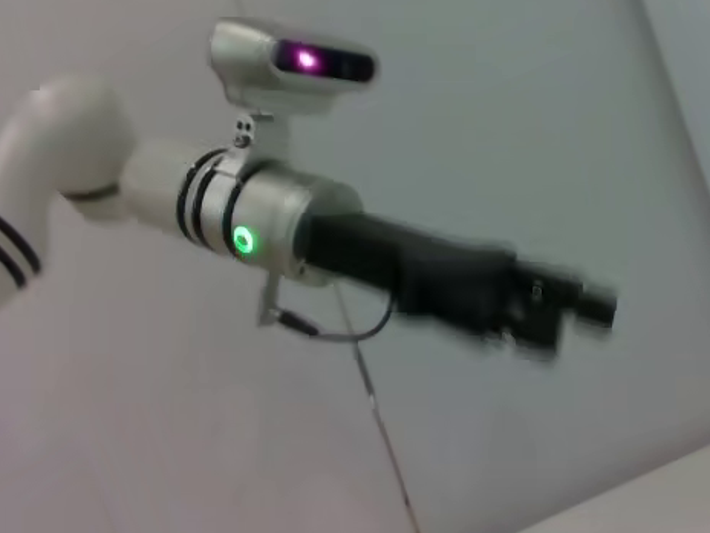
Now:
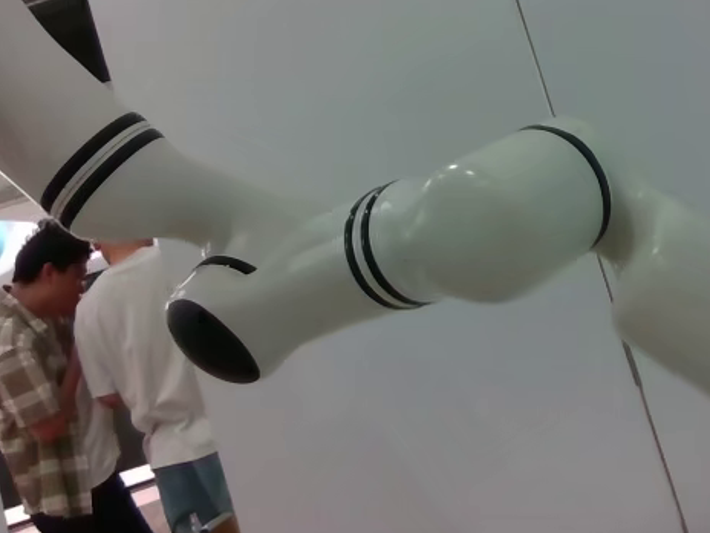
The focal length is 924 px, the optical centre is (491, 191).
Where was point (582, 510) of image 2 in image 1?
[316, 527]
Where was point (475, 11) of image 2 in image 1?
[188, 13]
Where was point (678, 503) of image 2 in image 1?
[413, 507]
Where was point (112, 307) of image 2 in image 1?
out of view
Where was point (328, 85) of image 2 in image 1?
[19, 92]
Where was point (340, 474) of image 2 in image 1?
[46, 519]
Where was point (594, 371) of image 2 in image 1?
[327, 384]
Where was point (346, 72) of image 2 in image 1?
[40, 78]
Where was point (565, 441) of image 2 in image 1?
[297, 459]
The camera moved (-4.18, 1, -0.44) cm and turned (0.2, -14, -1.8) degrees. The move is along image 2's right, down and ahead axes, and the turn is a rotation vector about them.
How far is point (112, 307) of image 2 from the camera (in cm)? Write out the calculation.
Same point in image 1: out of view, so can't triangulate
Depth ≈ 222.8 cm
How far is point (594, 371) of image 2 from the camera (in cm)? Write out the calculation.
Same point in image 1: (327, 384)
Lens distortion: small
Corrected for the turn = (327, 384) rotated by (-0.2, 14, 1.8) degrees = (549, 383)
Disparity in x = 549 - 594 = -45 px
Pixels from centre = 549 - 491 = 58 px
Depth = (focal length · move right - pixels from centre · move ahead) / disparity = (924 · (-4.18) - 58 · (-0.44)) / (-45) = (-3862.32 - (-25.52)) / (-45) = -3836.8 / (-45) = 85.3 cm
